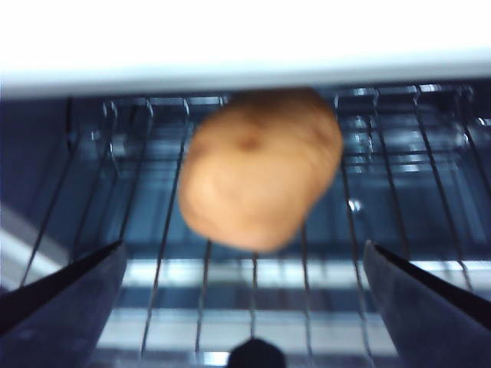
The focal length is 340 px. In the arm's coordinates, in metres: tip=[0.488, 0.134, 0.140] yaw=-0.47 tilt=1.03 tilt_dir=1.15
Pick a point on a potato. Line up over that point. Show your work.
Potato: pixel (263, 159)
Going straight down, the gripper lands at: (251, 249)
Gap right in the image ~ 0.006 m
Gap up in the image ~ 0.023 m
Image right, in the arm's axes = (cos(yaw), sin(yaw)) = (cos(-0.47), sin(-0.47)) = (0.892, -0.453)
Image up, in the arm's axes = (-sin(yaw), cos(yaw)) = (0.453, 0.892)
Move = gap right * image right + gap up * image up = 0.006 * (0.892, -0.453) + 0.023 * (0.453, 0.892) = (0.016, 0.018) m
Goal = tip + move = (0.488, 0.134) + (0.016, 0.018) = (0.504, 0.152) m
Length of the move = sqrt(0.016**2 + 0.018**2) = 0.024 m
Lined up already (within 0.02 m)? 0.024 >= 0.02, so no
